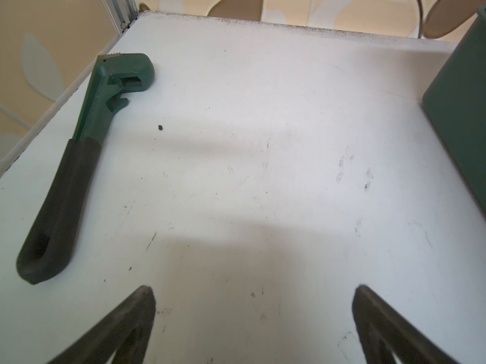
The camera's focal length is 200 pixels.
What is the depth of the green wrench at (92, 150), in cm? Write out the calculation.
Actual size ≈ 21.8 cm
Opposite edges: (39, 282), (131, 53)
Apparent size = √((131 - 39)² + (282 - 53)²) = 247 px
Distance from the camera = focal length · actual size / apparent size = 200 · 21.8 / 247 = 17.7 cm
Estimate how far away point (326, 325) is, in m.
0.128
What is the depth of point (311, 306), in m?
0.133
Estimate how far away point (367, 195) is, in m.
0.176
